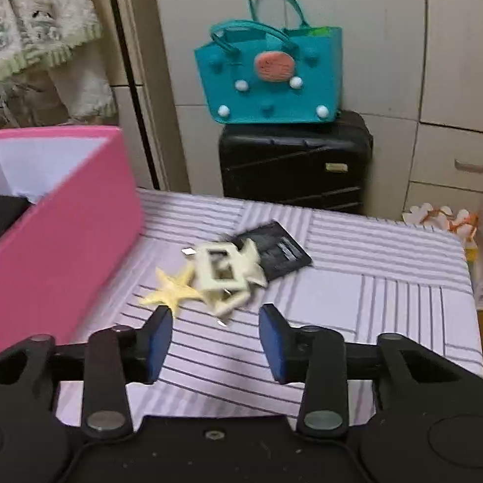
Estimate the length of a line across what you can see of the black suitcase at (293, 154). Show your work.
Physical size ≈ 35.2 cm
Endpoints: (219, 145), (369, 164)
Size in pixels = sqrt((369 - 219)^2 + (164 - 145)^2) = 151 px
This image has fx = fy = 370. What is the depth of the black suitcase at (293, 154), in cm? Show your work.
Distance = focal length * physical size / size in pixels = 370 * 35.2 / 151 = 86.3 cm
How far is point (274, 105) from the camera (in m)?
0.796
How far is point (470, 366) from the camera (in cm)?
21.1
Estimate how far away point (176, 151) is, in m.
1.382
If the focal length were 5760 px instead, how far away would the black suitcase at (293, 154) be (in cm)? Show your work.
Distance = focal length * physical size / size in pixels = 5760 * 35.2 / 151 = 1342.7 cm
